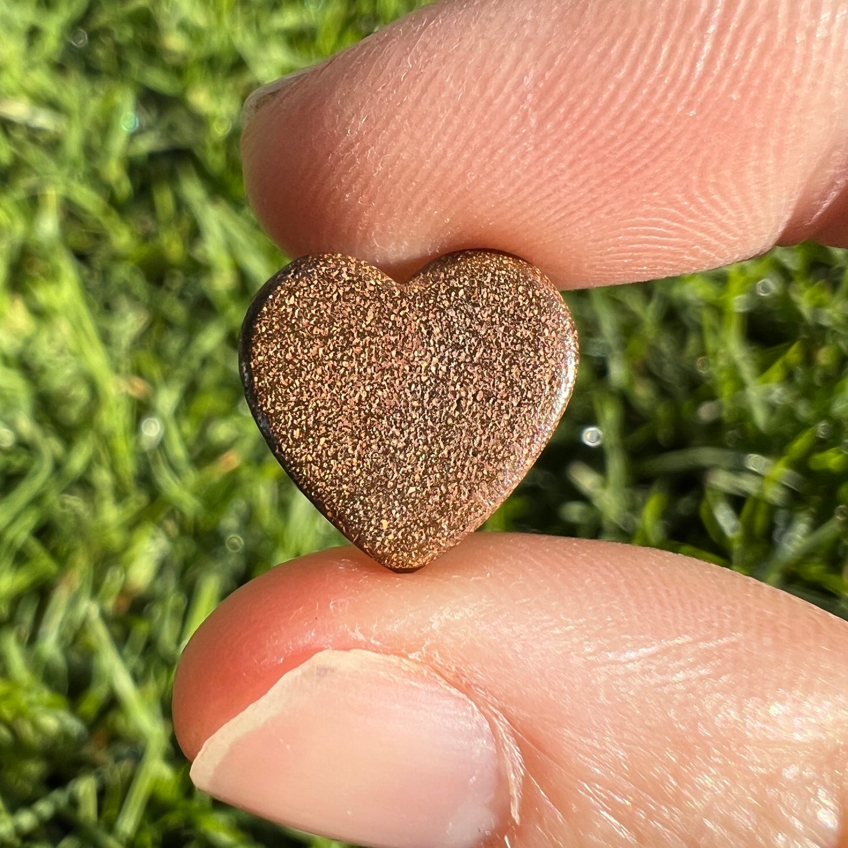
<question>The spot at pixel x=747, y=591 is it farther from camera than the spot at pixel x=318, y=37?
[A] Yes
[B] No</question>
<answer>B</answer>
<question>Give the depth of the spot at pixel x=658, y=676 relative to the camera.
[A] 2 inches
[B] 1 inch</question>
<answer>A</answer>
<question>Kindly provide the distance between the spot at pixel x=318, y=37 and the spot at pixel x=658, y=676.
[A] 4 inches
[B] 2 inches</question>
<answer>B</answer>
